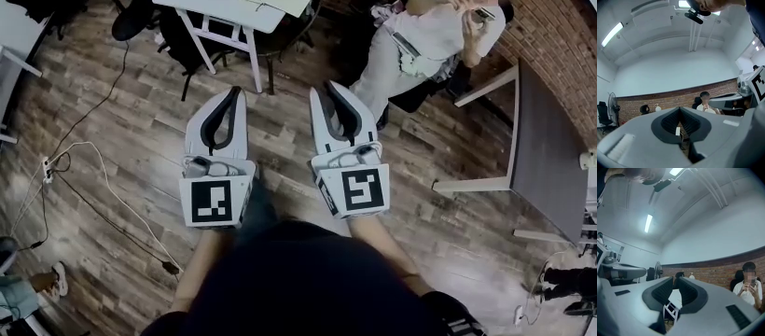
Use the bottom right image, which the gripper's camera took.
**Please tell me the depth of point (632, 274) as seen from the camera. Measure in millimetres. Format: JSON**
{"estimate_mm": 85}

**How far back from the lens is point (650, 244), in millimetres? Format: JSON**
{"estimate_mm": 3120}

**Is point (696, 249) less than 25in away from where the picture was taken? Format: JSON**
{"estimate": false}

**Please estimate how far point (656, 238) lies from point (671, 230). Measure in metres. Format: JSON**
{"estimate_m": 1.449}

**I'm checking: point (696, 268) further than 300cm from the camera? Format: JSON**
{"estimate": false}

